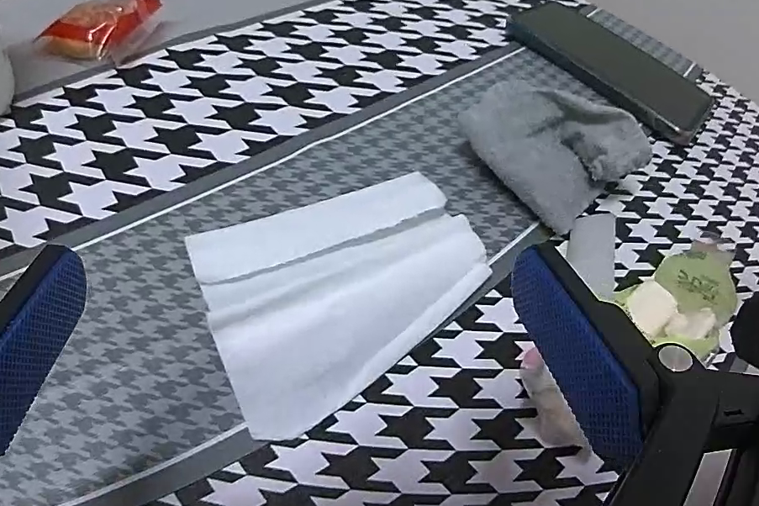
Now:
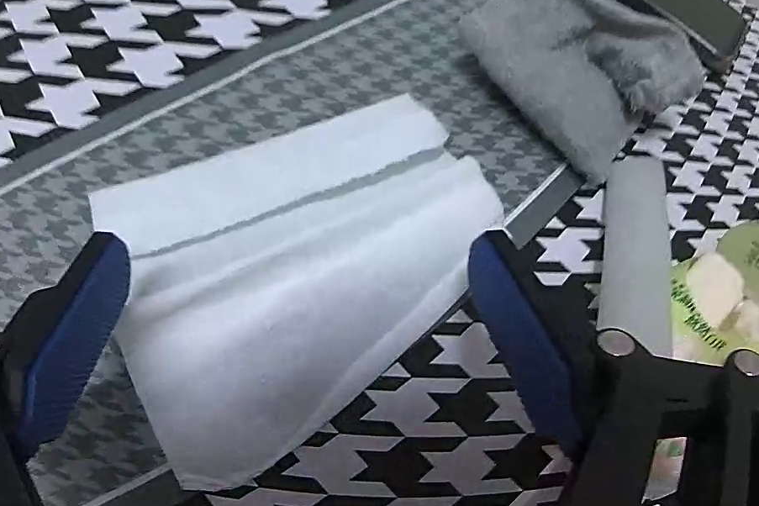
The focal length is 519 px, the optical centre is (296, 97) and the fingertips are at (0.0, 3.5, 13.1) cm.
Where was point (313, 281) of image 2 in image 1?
[348, 298]
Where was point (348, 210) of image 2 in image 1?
[374, 251]
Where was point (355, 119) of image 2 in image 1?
[379, 189]
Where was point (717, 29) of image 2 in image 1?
[680, 110]
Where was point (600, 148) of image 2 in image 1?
[563, 209]
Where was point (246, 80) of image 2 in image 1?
[297, 160]
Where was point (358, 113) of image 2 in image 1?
[382, 185]
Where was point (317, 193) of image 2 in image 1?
[352, 240]
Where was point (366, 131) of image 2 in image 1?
[388, 197]
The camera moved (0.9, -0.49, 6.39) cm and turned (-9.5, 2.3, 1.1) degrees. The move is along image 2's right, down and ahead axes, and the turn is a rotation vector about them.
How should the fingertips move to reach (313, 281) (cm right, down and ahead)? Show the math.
In image 1: (348, 298)
Lens distortion: too large to triangulate
Depth by eye ≈ 12.5 cm
Right of the camera ≈ 0.4 cm
Down from the camera ≈ 4.6 cm
From the fingertips = (right, down, depth) − fingertips = (0.4, 4.6, 12.5) − (0.0, 3.5, 13.1) = (0.4, 1.1, -0.6) cm
Between the fingers? yes
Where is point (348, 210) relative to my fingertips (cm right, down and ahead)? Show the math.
In image 1: (374, 251)
Lens distortion: too large to triangulate
Depth by eye ≈ 14.2 cm
Right of the camera = (x − centre x) × depth ÷ focal length = (348 − 296) × 14.2 ÷ 519 = 1.4 cm
Down from the camera = (y − centre y) × depth ÷ focal length = (210 − 97) × 14.2 ÷ 519 = 3.1 cm
From the fingertips = (right, down, depth) − fingertips = (1.4, 3.1, 14.2) − (0.0, 3.5, 13.1) = (1.4, -0.4, 1.1) cm
Between the fingers? maybe
